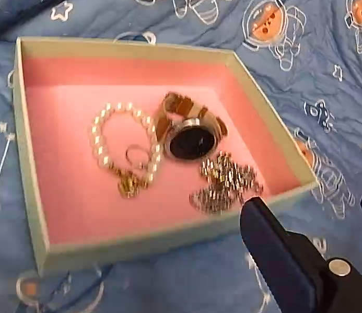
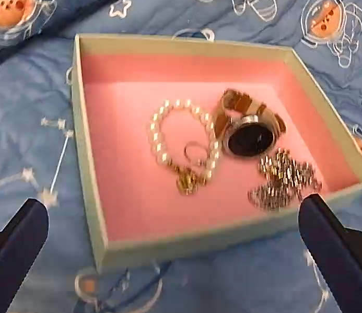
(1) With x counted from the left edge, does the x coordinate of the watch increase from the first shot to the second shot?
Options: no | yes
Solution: yes
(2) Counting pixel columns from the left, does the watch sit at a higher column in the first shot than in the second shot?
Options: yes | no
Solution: no
